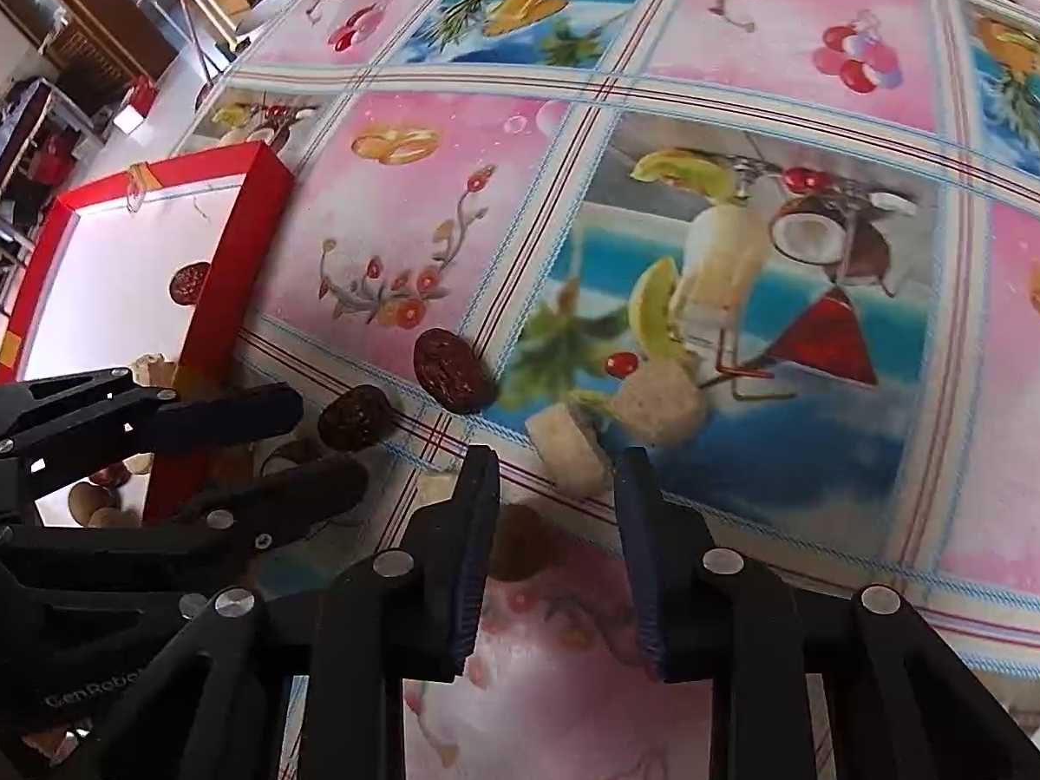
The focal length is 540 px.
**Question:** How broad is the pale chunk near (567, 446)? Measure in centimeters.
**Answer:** 1.5 centimeters

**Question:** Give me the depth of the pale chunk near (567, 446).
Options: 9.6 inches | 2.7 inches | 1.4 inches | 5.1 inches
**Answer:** 5.1 inches

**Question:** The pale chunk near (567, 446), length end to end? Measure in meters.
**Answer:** 0.026 meters

